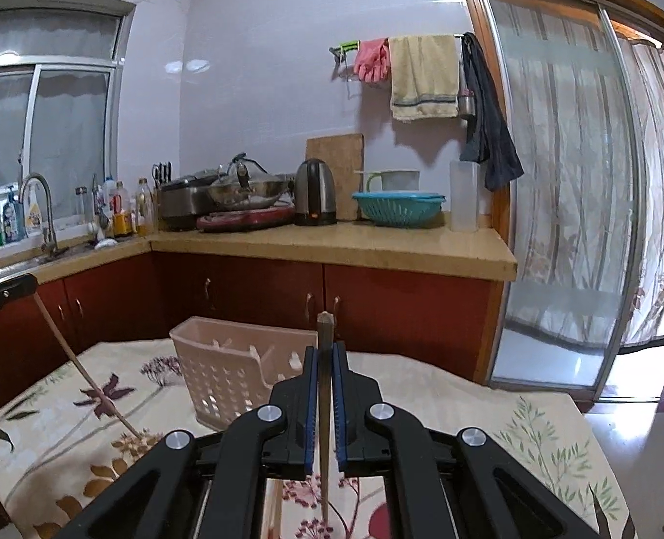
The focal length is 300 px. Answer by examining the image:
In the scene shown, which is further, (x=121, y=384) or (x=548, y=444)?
(x=121, y=384)

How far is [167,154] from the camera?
1.53m

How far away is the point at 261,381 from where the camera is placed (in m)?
0.30

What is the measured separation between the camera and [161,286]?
1.00m

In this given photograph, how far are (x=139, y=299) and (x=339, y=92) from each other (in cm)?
115.0

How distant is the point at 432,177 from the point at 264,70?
981 mm

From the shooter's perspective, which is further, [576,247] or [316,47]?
[316,47]

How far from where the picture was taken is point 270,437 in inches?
2.64

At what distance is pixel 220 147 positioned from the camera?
1442 mm

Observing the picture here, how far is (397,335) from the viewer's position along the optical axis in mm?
633

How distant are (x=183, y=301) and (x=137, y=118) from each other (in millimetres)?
1207

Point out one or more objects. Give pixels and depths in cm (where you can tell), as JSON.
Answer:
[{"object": "pink slotted utensil holder", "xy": [229, 370], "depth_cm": 30.9}, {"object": "sliding glass door", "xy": [563, 196]}, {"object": "loose chopstick", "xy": [275, 530], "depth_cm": 20.6}]

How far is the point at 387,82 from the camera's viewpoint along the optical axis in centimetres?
98.6

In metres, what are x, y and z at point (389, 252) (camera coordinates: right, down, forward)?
(0.113, -0.033, 0.577)

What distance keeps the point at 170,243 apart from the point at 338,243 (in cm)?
61.1

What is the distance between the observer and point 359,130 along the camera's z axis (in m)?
1.11

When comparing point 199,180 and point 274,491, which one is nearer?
point 274,491

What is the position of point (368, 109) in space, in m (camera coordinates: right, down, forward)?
(0.150, -0.645, 1.070)
